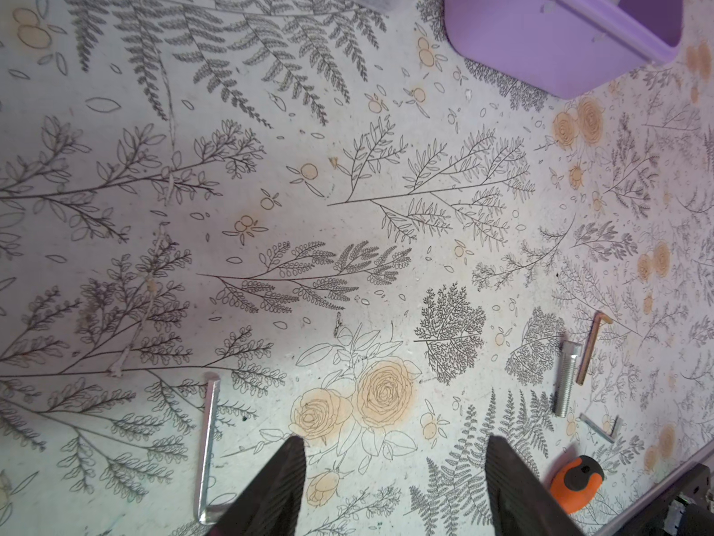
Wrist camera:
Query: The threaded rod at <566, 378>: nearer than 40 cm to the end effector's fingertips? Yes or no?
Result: yes
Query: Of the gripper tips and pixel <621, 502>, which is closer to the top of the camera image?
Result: the gripper tips
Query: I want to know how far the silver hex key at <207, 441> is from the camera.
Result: 13.9 cm
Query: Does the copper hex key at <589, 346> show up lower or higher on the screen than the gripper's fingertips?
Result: higher
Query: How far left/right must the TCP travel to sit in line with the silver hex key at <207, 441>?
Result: 8.7 cm left
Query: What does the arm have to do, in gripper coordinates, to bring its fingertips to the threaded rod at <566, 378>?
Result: 14.6 cm right, then 9.5 cm down, then 12.9 cm forward
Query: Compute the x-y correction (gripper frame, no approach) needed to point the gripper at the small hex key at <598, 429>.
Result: 19.6 cm right, then 16.0 cm down
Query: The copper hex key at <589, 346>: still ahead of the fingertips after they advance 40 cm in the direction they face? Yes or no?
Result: no
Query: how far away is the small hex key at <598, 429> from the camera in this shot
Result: 28.8 cm
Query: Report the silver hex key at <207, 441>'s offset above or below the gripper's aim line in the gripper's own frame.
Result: 3.7 cm down
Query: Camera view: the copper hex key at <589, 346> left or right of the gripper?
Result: right
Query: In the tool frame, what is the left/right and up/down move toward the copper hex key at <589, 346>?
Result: 18.1 cm right, then 8.7 cm down
